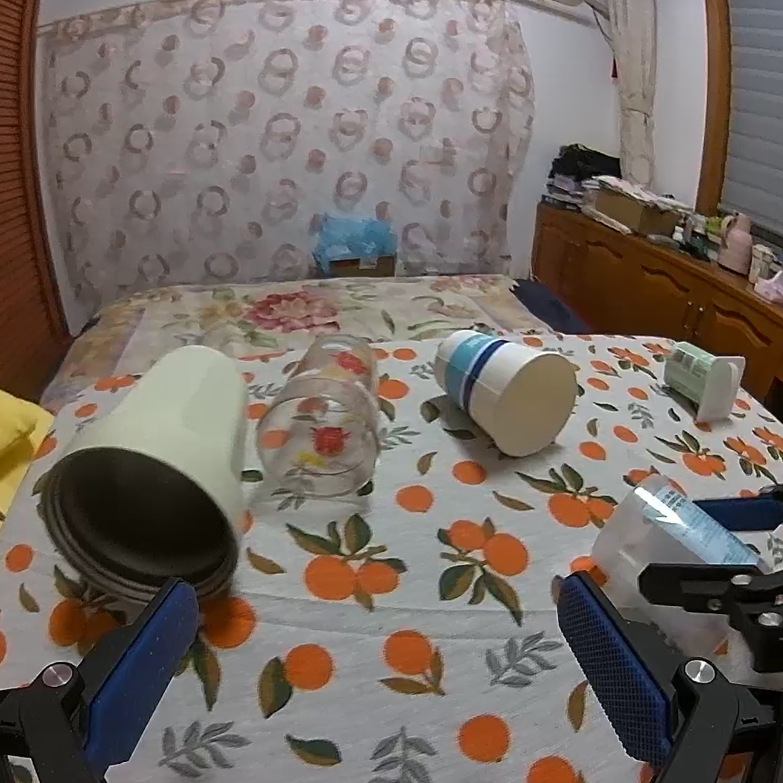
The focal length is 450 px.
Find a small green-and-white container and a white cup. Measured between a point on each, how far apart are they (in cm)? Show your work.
Small green-and-white container: pixel (703, 379), depth ~ 31.2 cm
White cup: pixel (507, 390), depth ~ 24.9 cm
Difference in the image plane ~ 21.0 cm
Depth difference = 31.2 - 24.9 = 6.3 cm
Straight-line distance = sqrt(difference in the image plane**2 + depth difference**2) = sqrt(21.0**2 + 6.3**2) = 21.9 cm
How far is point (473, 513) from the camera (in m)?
0.244
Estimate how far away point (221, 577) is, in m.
0.178
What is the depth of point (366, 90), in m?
1.542
